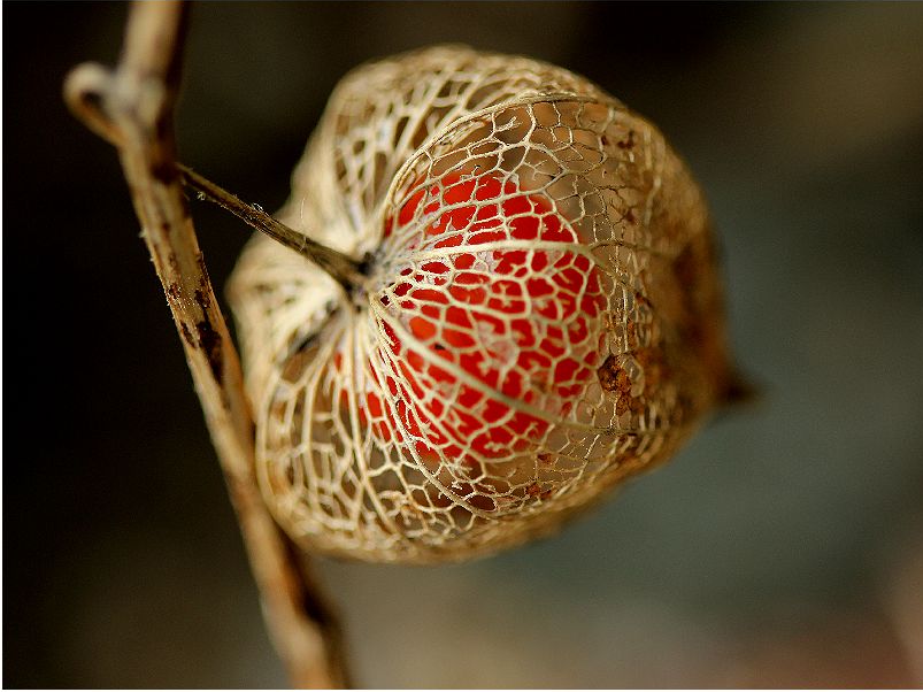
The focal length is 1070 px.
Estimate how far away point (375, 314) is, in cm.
5.5
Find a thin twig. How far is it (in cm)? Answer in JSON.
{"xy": [278, 231], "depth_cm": 5.0}
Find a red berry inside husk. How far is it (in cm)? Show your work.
Pixel: (484, 324)
Edge pixels: (456, 460), (512, 182)
Size in the image = √((512 - 456)² + (460 - 182)²) = 284 px
Actual size ≈ 1.4 cm
Distance = focal length × actual size / size in the image = 1070 × 1.4 / 284 = 5.3 cm
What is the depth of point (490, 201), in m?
0.054
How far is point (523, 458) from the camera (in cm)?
5.6
